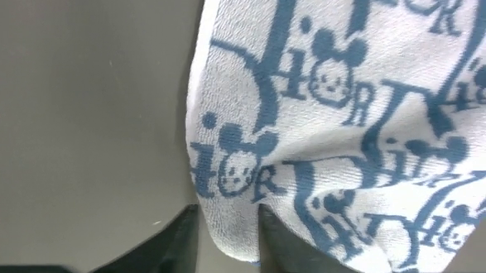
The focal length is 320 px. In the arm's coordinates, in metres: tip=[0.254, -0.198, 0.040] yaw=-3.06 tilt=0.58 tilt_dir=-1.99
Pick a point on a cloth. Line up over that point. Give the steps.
Cloth: at (338, 91)
Going straight down, the gripper lands at: (214, 191)
Error right in the image ≈ 0.069 m
Error up in the image ≈ 0.049 m
Image right, in the arm's axes = (cos(yaw), sin(yaw)) = (cos(-3.06), sin(-3.06)) = (-0.997, -0.082)
Image up, in the arm's axes = (-sin(yaw), cos(yaw)) = (0.082, -0.997)
Move = error right × image right + error up × image up = 0.069 × (-0.997, -0.082) + 0.049 × (0.082, -0.997) = (-0.065, -0.055) m
New position = tip + move = (0.254, -0.198) + (-0.065, -0.055) = (0.189, -0.253) m
Length of the move = √((-0.065)² + (-0.055)²) = 0.085 m
Lined up before the move (within 0.02 m)? 0.085 ≥ 0.02, so no
